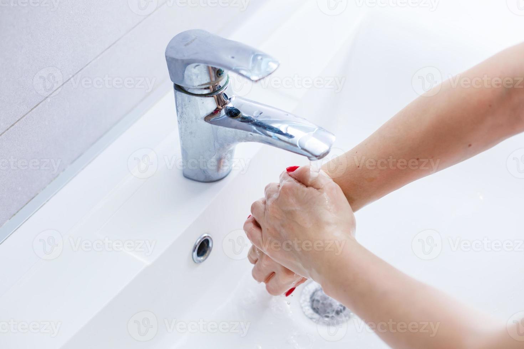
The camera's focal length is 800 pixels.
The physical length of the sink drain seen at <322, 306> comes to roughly 57 mm.
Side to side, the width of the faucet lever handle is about 41 mm.
